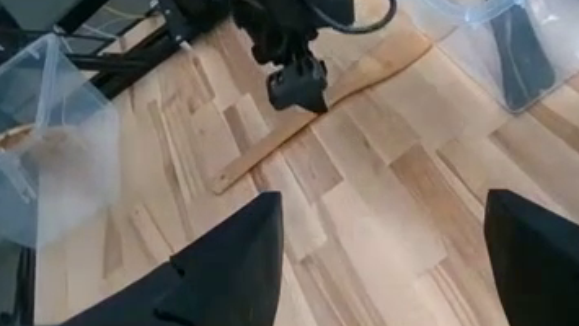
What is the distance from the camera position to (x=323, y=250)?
0.51 m

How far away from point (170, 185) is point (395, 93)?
0.31m

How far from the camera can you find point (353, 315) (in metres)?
0.46

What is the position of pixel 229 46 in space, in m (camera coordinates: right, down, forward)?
(-0.091, -0.180, 0.811)

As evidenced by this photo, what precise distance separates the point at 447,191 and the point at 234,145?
0.29 meters

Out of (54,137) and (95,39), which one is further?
(95,39)

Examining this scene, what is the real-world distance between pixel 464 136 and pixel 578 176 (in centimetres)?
11.3

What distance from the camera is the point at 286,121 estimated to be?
64.1 cm

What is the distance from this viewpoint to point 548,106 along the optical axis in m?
0.47

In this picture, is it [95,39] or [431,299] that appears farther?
[95,39]

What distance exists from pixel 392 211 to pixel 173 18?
578mm

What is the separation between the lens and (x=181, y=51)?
879 mm

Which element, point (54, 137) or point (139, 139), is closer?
point (54, 137)

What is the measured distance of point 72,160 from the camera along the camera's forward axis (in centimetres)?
66.5

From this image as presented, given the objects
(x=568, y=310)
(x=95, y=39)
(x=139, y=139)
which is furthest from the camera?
(x=95, y=39)

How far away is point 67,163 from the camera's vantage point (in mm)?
665

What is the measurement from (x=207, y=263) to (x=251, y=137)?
58.8 cm

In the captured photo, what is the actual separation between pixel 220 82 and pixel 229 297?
2.350 ft

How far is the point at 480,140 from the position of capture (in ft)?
1.58

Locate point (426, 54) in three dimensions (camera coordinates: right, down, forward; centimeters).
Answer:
(15.7, -12.3, 58.1)

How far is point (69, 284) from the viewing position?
68.2 cm

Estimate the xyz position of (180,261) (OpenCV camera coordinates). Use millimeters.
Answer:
(-15, 14, 77)

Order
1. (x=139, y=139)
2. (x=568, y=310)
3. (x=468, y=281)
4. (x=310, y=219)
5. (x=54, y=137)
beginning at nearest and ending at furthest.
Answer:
(x=568, y=310) < (x=468, y=281) < (x=310, y=219) < (x=54, y=137) < (x=139, y=139)
